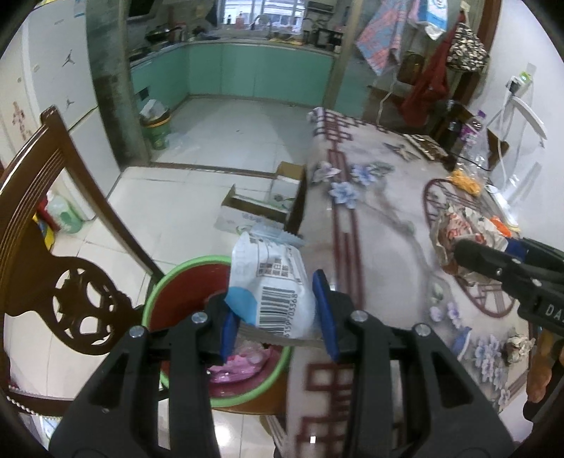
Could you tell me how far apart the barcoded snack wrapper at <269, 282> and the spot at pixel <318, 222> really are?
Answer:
10.6 inches
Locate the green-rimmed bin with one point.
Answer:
<183, 282>
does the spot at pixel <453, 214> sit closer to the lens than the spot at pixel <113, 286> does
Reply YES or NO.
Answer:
YES
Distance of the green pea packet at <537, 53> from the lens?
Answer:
not in frame
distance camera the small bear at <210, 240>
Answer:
not found
